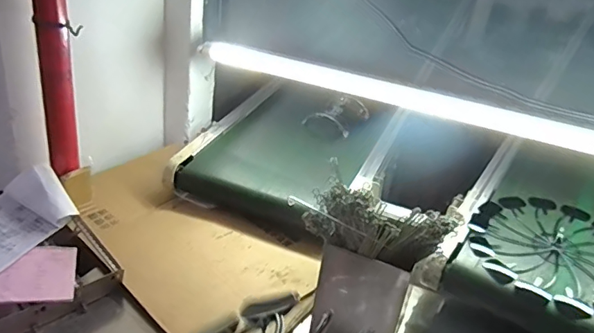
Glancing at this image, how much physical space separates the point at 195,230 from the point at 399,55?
43.51 inches

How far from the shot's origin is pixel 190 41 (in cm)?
127.3

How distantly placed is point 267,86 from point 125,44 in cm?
45.0

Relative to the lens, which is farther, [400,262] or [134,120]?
[134,120]

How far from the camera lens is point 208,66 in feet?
4.51

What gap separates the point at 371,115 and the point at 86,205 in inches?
32.88

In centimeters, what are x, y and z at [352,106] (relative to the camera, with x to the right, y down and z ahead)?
(16.9, -18.4, 146.7)

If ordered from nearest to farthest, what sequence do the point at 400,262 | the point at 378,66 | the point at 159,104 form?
1. the point at 400,262
2. the point at 159,104
3. the point at 378,66

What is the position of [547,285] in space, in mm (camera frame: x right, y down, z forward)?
(459, 219, 886)

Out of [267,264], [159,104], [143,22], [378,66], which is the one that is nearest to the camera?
[267,264]

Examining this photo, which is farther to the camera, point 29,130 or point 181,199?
point 181,199

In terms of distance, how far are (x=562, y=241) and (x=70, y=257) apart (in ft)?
3.14

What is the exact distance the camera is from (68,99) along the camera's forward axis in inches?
38.66

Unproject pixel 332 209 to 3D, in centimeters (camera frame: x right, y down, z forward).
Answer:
(5.3, 6.5, 72.6)

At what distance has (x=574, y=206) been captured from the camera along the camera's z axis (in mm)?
1059

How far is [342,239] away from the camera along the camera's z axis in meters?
0.80

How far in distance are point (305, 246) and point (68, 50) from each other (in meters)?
0.65

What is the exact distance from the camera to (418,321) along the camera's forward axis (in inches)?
39.49

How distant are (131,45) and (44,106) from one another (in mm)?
296

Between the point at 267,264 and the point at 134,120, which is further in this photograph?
the point at 134,120

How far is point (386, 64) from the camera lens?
5.938 feet

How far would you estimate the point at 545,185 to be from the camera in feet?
3.63

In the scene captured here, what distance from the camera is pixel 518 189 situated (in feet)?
3.62
